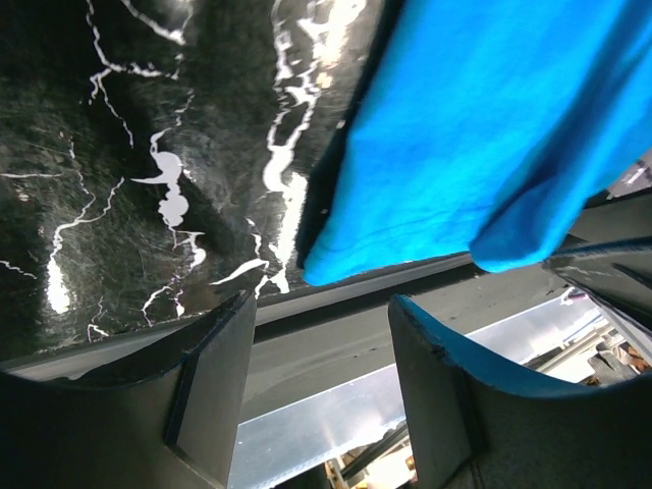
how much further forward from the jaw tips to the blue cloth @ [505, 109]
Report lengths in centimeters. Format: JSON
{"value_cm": 4.9}
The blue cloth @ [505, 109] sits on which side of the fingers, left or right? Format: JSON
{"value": "right"}
